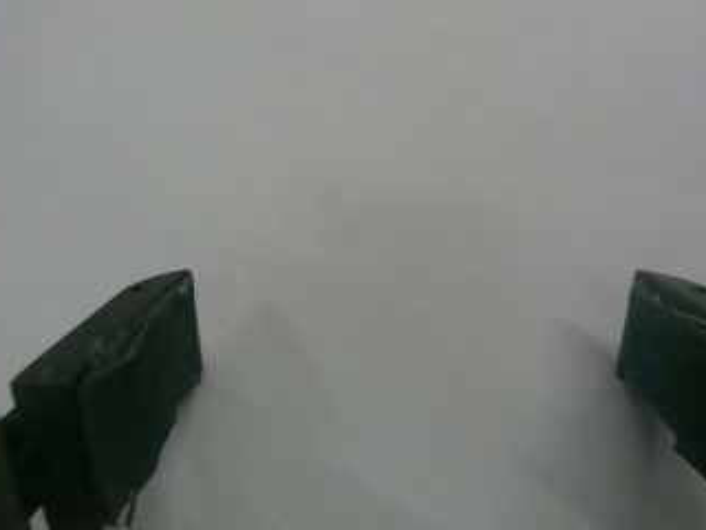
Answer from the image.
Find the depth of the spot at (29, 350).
About 10.6 centimeters.
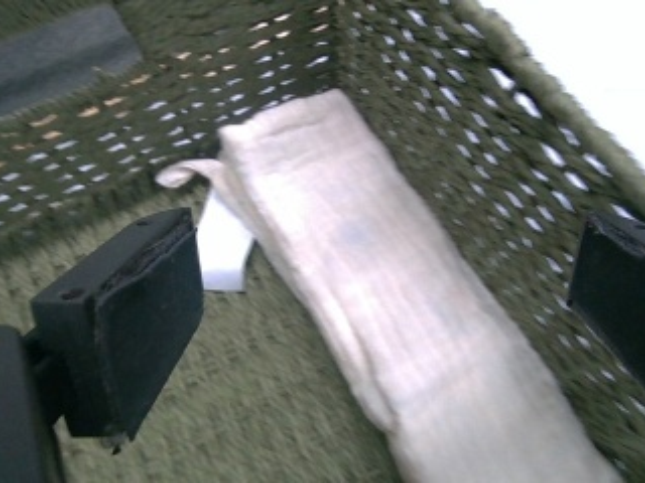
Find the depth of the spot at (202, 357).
About 20.3 centimeters.
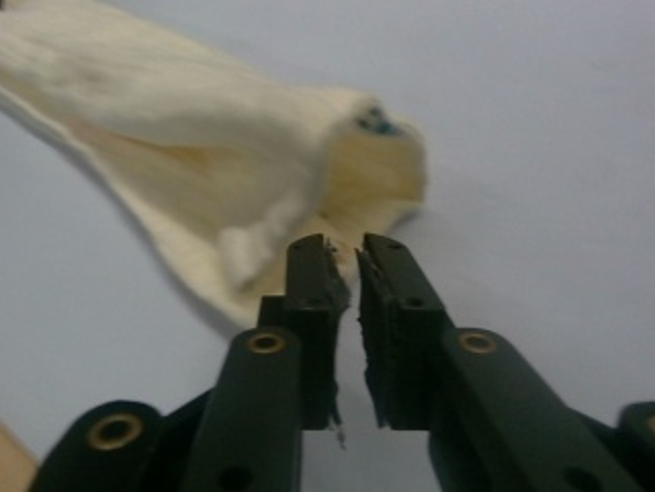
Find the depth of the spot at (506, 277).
About 14.9 centimeters.
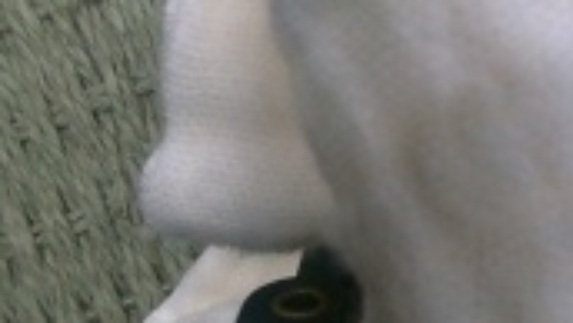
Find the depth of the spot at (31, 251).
About 17.9 centimeters.
